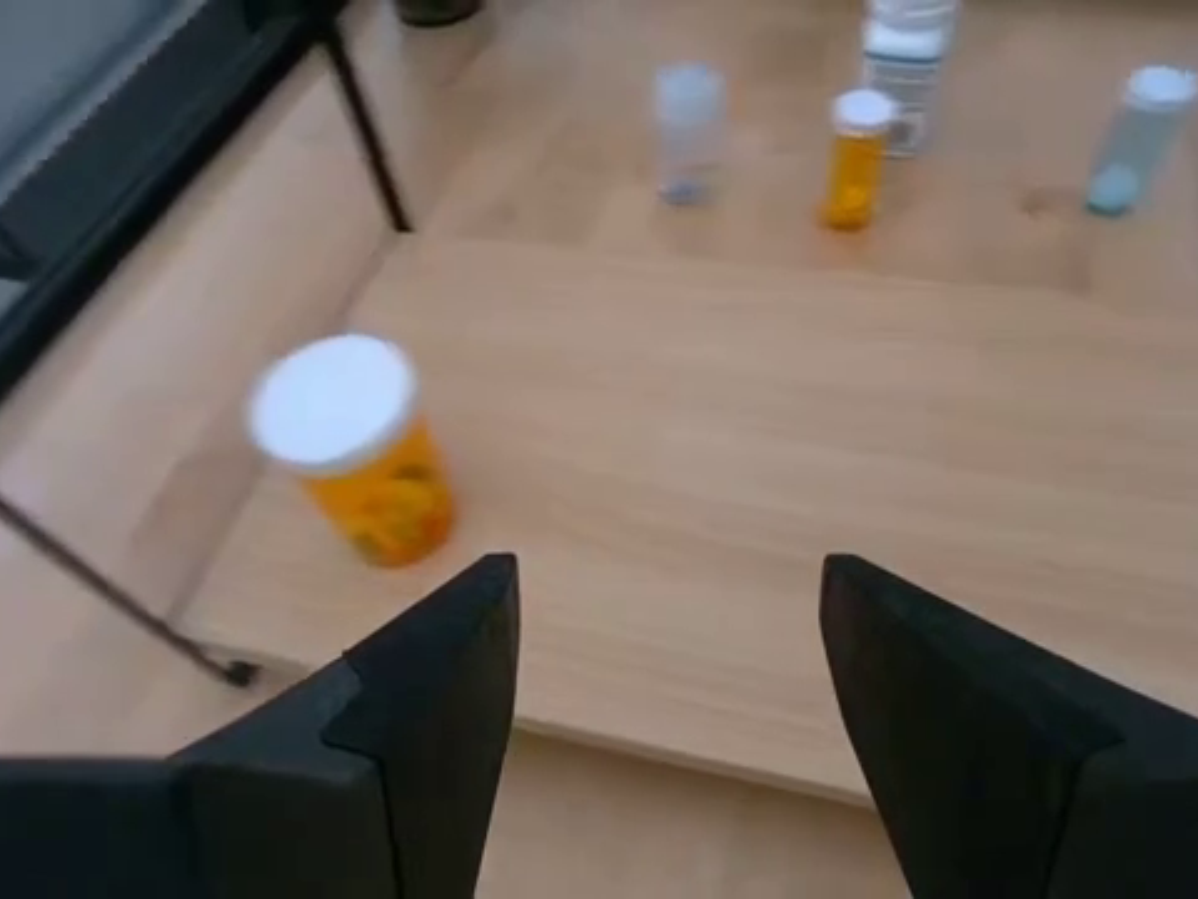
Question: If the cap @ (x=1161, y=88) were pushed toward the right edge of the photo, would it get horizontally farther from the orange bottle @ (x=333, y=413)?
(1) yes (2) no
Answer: 1

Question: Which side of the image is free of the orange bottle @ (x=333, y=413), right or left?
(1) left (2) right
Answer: 2

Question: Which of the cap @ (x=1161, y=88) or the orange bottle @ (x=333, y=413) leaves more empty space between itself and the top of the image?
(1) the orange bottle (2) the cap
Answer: 1

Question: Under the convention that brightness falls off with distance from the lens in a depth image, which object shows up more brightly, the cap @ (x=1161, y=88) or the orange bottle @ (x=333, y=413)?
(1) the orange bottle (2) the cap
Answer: 1

